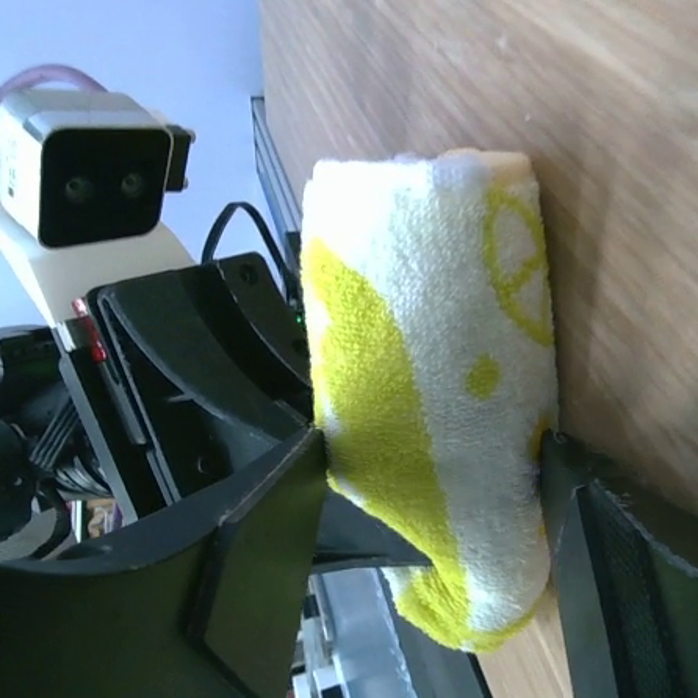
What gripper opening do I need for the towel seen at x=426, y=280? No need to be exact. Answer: About 6 centimetres
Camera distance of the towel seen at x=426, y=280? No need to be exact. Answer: About 12 centimetres
